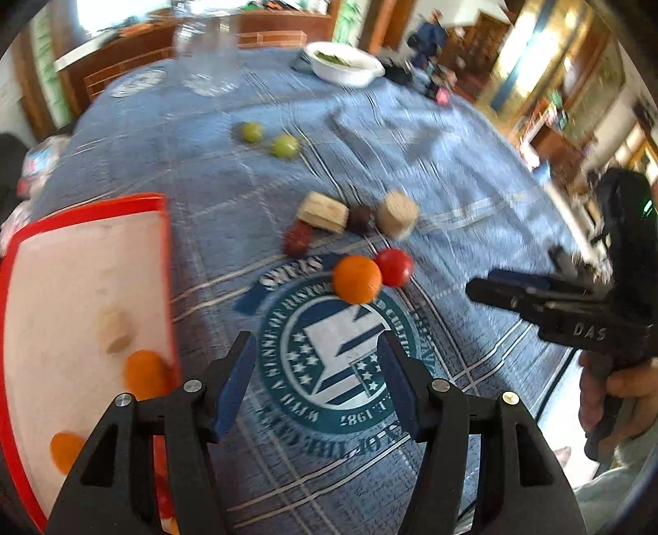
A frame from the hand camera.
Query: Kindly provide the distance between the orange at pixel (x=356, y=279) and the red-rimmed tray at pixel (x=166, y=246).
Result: About 13.5 centimeters.
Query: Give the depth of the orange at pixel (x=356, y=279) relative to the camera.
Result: I'd say 17.1 centimeters.
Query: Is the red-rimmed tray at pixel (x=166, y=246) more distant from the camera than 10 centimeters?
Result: yes
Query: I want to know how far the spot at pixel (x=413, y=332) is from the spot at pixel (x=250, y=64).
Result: Roughly 55.3 centimeters in a straight line.
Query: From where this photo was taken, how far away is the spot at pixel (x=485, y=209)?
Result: Approximately 27.6 centimeters.
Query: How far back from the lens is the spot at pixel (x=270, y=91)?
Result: Its depth is about 32.7 centimeters.
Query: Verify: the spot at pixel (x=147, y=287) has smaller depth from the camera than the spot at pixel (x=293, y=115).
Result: yes
